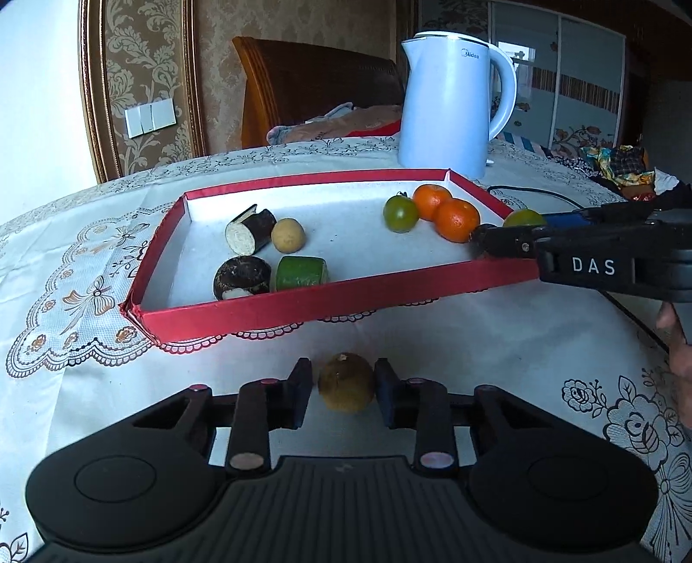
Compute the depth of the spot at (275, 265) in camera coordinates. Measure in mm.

257

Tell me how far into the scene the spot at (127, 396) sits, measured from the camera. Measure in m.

0.152

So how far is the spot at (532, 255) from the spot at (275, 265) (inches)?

7.4

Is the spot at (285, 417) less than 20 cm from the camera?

yes

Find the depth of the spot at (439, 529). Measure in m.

0.041

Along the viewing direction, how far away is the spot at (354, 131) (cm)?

118.6

